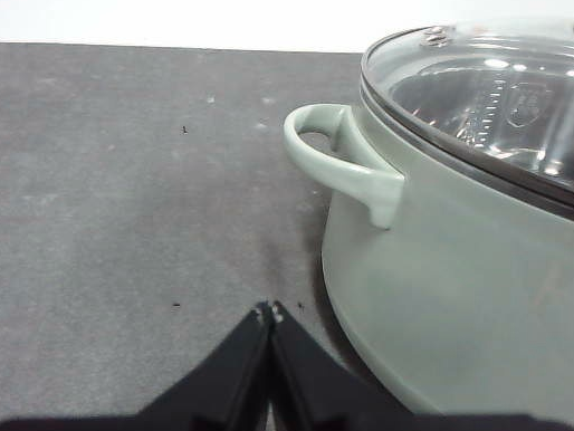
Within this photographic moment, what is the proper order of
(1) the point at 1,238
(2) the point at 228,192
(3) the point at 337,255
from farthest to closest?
(2) the point at 228,192, (1) the point at 1,238, (3) the point at 337,255

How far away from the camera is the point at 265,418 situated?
12.0 centimetres

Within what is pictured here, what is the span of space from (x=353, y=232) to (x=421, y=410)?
0.08 meters

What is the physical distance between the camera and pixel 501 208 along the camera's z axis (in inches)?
6.60

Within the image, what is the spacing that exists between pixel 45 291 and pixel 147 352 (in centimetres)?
8.1

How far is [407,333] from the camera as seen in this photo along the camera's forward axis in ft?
0.72

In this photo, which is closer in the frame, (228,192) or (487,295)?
(487,295)

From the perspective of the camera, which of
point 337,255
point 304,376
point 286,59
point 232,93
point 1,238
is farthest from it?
point 286,59

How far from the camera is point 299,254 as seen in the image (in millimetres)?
352

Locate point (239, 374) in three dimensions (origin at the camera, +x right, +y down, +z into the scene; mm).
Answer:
(-9, 29, 91)

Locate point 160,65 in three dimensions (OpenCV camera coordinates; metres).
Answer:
(-0.166, -0.197, 0.661)

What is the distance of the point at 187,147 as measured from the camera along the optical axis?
1.543 ft

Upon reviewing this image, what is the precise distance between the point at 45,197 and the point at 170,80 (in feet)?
0.92

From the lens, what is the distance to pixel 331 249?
0.889 ft

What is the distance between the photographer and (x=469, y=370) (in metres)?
0.20

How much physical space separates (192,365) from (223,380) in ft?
0.62

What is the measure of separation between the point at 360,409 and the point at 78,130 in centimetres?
47.0

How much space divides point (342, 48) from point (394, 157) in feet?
2.05

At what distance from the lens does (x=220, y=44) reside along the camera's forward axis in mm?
745

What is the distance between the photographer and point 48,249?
1.092ft

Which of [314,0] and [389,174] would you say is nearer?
[389,174]

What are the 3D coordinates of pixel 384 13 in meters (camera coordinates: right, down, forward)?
(0.144, -0.297, 0.756)

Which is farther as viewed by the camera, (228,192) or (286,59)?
(286,59)
